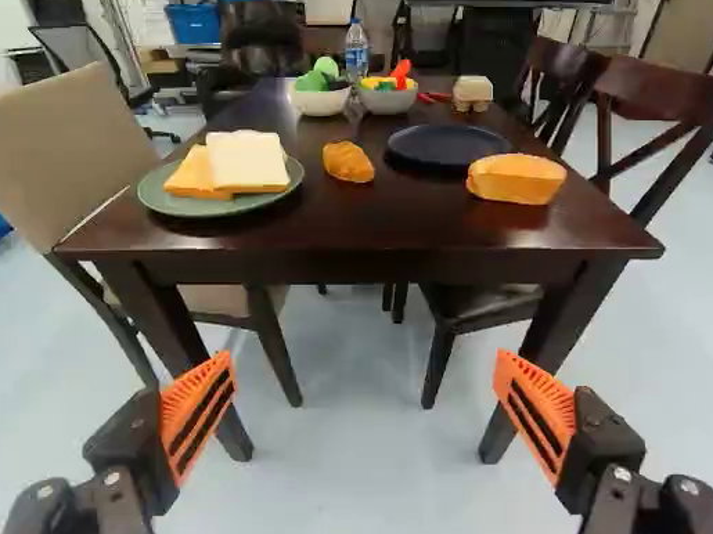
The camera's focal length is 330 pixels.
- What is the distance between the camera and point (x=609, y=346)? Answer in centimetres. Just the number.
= 113.6
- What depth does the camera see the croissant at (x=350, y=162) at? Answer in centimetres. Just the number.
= 57.1
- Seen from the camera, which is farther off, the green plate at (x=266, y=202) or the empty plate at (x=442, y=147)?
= empty plate
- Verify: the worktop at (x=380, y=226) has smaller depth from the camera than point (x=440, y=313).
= yes
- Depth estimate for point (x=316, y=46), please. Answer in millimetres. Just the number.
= 1287
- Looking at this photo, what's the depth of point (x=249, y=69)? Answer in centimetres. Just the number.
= 289.0
